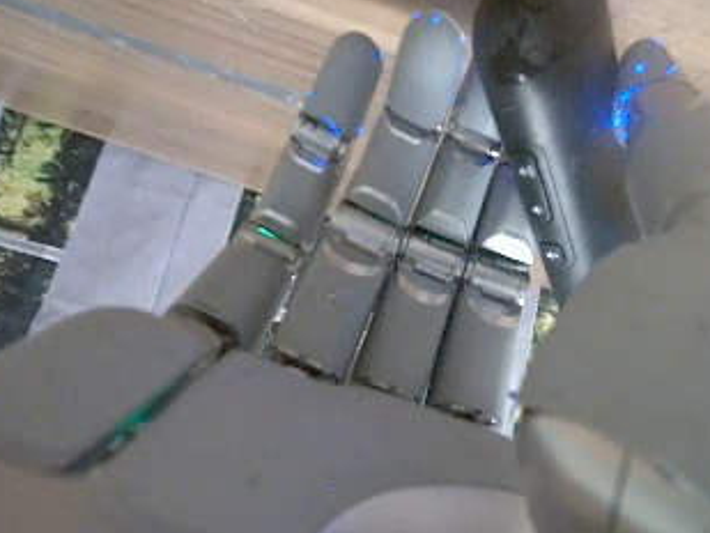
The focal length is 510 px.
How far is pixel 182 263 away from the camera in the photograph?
567 mm

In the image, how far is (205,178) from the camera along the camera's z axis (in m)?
0.578

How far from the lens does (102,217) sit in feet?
1.920

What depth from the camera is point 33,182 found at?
59.8 cm

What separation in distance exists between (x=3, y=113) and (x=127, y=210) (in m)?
0.158

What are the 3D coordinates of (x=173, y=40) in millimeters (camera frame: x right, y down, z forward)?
(-91, -110, 295)

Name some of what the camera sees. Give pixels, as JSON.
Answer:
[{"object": "remote", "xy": [538, 88]}]

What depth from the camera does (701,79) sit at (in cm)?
15.5

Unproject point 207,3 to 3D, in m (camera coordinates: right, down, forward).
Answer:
(-0.061, -0.106, 0.242)

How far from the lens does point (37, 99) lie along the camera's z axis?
53.5 cm

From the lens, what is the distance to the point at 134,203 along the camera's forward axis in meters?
0.583

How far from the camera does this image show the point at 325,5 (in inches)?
8.17

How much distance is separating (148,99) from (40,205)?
252mm
